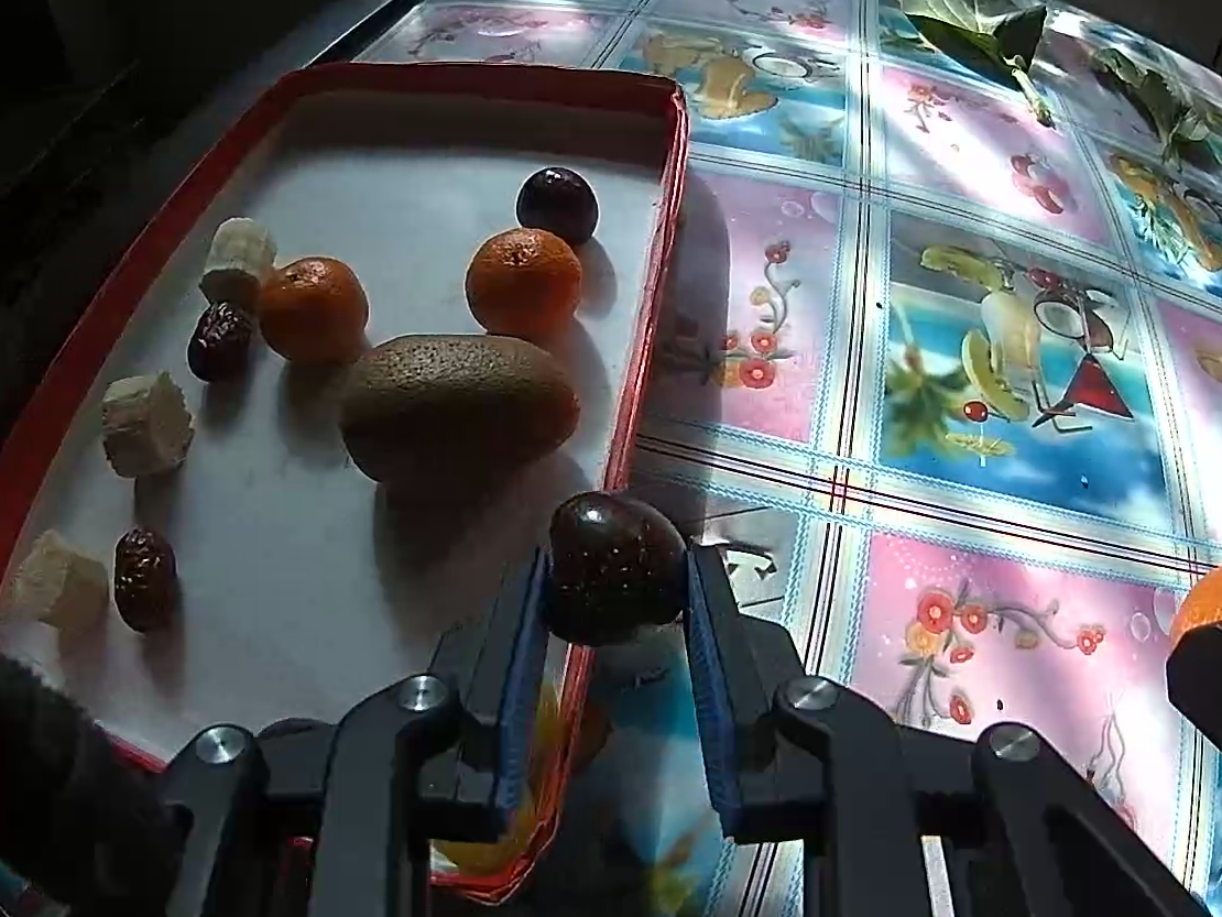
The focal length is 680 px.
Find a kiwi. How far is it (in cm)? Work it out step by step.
Location: (458, 404)
Edge pixels: (341, 412), (579, 412)
Apparent size = 579 − 341 = 238 px
True size ≈ 6.0 cm
Distance = focal length × true size / apparent size = 680 × 6.0 / 238 = 17.1 cm
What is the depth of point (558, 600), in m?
0.111
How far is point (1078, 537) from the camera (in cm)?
17.7
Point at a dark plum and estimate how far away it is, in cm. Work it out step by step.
Location: (614, 569)
Edge pixels: (615, 644), (620, 491)
Apparent size = √((620 − 615)² + (644 − 491)²) = 153 px
True size ≈ 2.7 cm
Distance = focal length × true size / apparent size = 680 × 2.7 / 153 = 12.0 cm
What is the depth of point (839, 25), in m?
0.380
